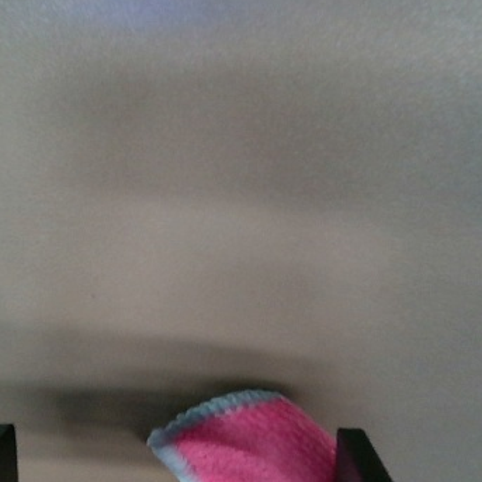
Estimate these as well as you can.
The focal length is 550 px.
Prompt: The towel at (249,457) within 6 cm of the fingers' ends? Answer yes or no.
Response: Yes

